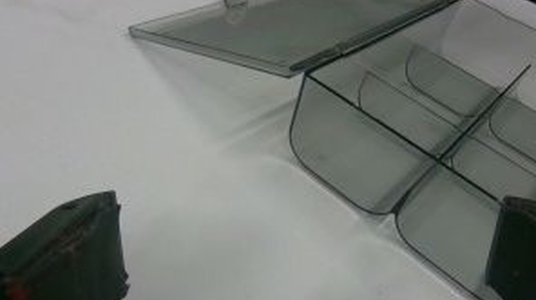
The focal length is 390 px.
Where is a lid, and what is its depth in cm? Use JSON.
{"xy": [277, 29], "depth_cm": 27.4}
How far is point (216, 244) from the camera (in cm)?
15.2
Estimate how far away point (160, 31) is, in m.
0.243
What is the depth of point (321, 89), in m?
0.157
